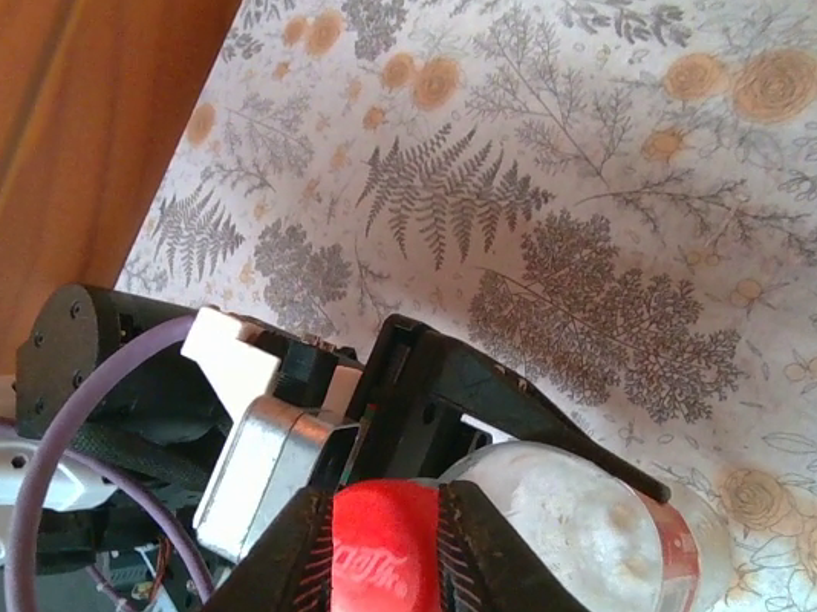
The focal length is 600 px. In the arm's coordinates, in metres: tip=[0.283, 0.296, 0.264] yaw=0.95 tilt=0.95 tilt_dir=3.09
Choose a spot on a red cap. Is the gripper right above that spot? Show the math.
Red cap: at (386, 566)
Spot straight below the gripper: (436, 507)
Error right in the image ~ -0.007 m
Error up in the image ~ -0.010 m
Image right, in the arm's axes = (cos(yaw), sin(yaw)) = (cos(0.95), sin(0.95)) = (0.582, 0.813)
Image up, in the arm's axes = (-sin(yaw), cos(yaw)) = (-0.813, 0.582)
Move = error right * image right + error up * image up = -0.007 * (0.582, 0.813) + (-0.010) * (-0.813, 0.582) = (0.004, -0.012) m
Goal = tip + move = (0.283, 0.296) + (0.004, -0.012) = (0.287, 0.284) m
Length of the move = sqrt(0.004**2 + (-0.012)**2) = 0.013 m
Lined up (within 0.02 m)? 0.013 < 0.02, so yes
